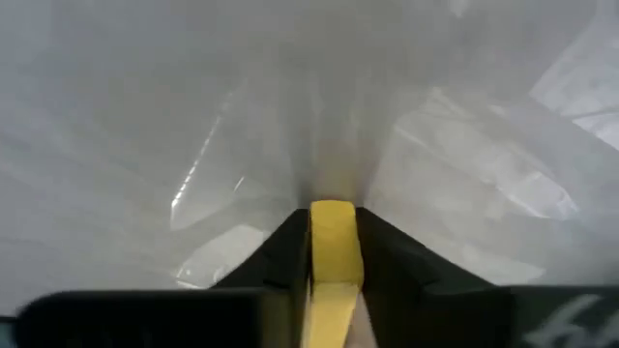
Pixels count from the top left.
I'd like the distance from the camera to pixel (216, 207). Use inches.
Somewhere near 4.6 inches.
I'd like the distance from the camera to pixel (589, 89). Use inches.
Somewhere near 3.1 inches.
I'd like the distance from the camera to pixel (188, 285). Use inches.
Somewhere near 6.3 inches.
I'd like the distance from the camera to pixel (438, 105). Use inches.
Somewhere near 3.3 inches.
